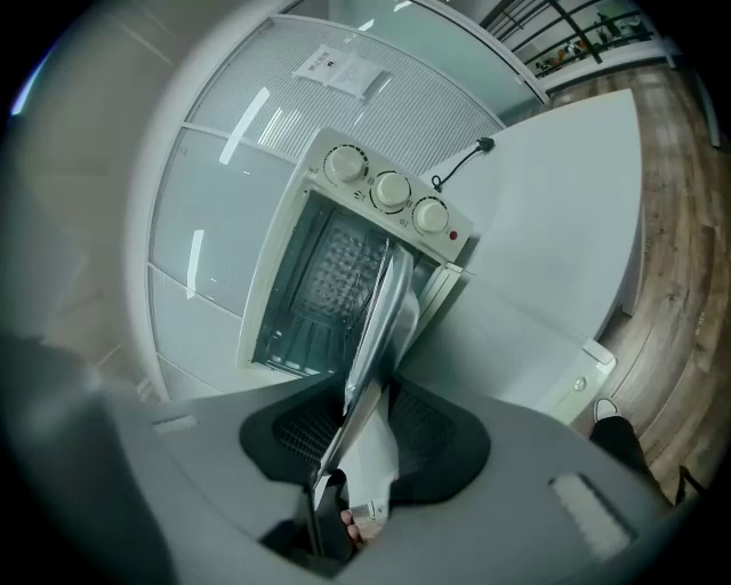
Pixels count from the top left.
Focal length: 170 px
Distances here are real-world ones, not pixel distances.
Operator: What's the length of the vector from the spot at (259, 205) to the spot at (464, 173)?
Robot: 98.7 centimetres
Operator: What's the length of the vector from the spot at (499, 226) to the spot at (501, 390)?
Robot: 20.8 centimetres
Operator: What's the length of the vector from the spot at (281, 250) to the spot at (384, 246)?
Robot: 29.4 centimetres
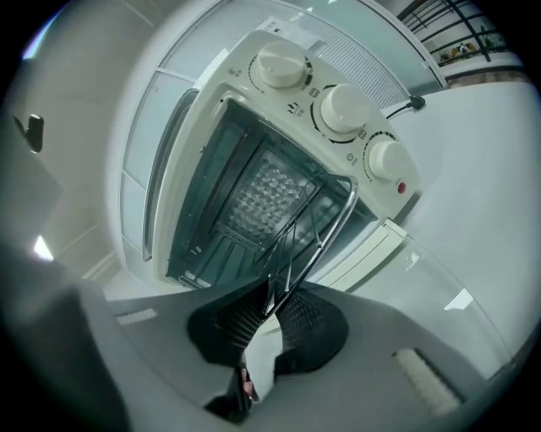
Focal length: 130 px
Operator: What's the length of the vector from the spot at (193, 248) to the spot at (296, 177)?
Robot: 32.9 centimetres
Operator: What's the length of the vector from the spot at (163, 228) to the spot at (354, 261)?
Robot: 25.1 centimetres
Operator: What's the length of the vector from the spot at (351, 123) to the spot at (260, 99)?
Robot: 7.3 centimetres
